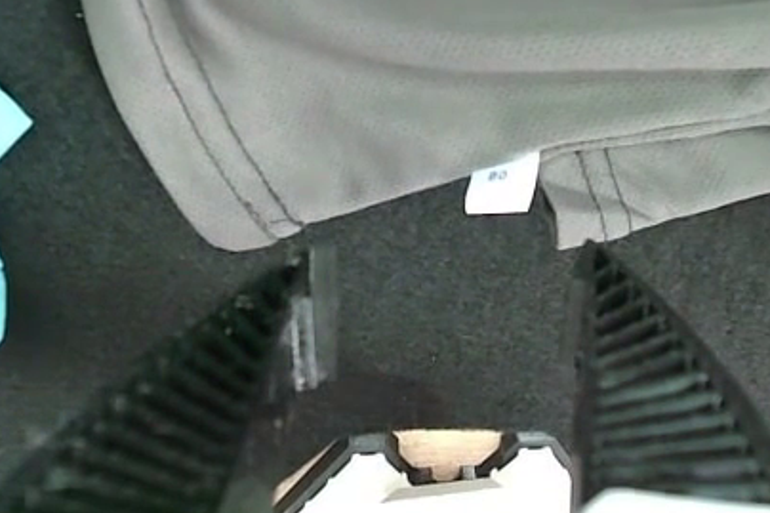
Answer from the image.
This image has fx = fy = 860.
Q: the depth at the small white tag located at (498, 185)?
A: Around 8 in.
